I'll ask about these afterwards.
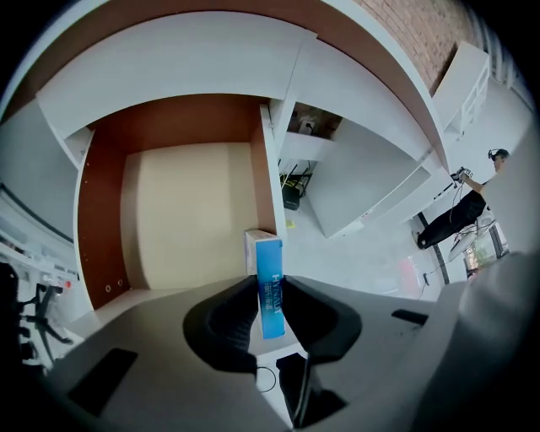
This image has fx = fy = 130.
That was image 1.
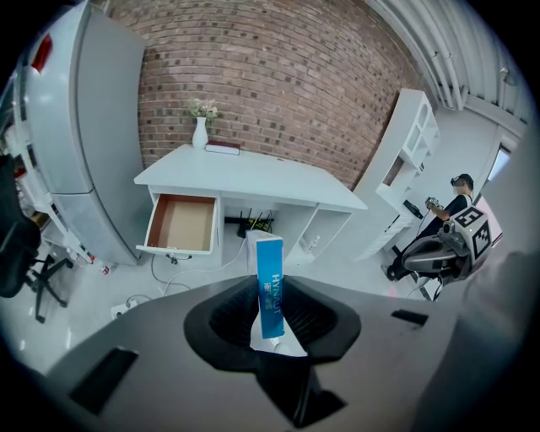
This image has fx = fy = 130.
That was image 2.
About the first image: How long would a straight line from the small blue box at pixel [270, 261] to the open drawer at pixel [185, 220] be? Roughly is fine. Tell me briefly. They're about 18 cm apart.
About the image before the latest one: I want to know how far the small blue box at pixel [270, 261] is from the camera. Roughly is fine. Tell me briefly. It's 10 cm away.
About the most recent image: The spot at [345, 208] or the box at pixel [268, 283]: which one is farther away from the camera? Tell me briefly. The spot at [345, 208] is further away.
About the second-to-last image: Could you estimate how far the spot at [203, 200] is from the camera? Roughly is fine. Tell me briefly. Around 21 cm.
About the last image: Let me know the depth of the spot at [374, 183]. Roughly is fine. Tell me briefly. Depth: 119 cm.
